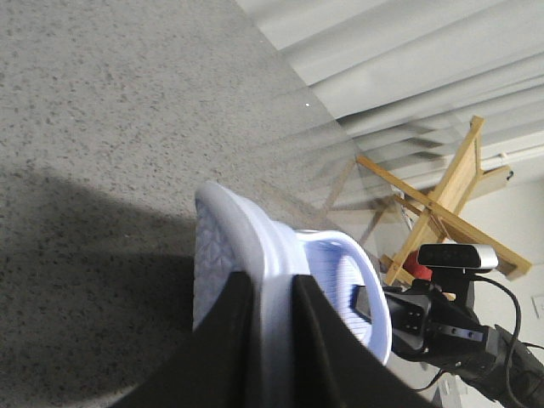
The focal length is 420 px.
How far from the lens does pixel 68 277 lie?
0.680ft

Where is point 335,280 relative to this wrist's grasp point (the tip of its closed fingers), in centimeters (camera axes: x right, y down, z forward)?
(4.7, 3.6, 19.7)

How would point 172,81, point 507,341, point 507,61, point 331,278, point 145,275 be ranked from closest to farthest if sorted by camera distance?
point 145,275 → point 331,278 → point 172,81 → point 507,341 → point 507,61

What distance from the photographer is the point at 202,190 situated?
0.147 meters

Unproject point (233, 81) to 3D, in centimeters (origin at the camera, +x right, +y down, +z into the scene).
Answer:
(-4.1, -11.2, 44.2)

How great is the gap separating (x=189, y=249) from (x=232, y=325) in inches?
8.90

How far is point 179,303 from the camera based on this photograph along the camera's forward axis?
280 mm

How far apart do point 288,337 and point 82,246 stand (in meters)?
0.157

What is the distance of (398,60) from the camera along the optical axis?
0.713 metres

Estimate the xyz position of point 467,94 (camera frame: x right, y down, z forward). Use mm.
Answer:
(401, -190, 871)

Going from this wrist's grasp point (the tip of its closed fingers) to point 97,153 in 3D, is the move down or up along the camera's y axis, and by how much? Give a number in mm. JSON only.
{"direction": "up", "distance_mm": 53}

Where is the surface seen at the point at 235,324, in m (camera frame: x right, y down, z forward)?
(-0.008, 0.028, 0.085)

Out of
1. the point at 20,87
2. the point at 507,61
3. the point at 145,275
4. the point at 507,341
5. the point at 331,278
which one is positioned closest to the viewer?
the point at 20,87

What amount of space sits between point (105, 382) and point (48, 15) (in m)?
0.198

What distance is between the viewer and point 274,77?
0.567 meters

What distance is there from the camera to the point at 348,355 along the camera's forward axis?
3.01 inches

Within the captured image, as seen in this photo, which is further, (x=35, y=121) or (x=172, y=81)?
(x=172, y=81)

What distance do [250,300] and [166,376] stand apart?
32 millimetres

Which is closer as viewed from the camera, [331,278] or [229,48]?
[331,278]

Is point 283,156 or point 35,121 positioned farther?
point 283,156

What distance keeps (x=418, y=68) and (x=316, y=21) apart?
26.1 cm

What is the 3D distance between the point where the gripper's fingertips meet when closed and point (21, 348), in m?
0.128

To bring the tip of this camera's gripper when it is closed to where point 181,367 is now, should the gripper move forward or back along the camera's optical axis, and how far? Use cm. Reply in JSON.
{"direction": "back", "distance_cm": 4.6}

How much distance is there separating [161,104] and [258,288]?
240mm

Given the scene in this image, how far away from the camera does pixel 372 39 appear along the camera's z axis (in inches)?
24.79

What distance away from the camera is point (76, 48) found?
24.7cm

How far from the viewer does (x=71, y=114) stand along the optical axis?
0.766 feet
